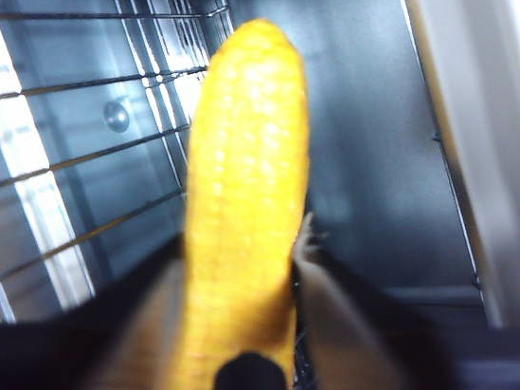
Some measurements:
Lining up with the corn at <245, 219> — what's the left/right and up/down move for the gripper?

Right by 0.1 cm; up by 1.9 cm

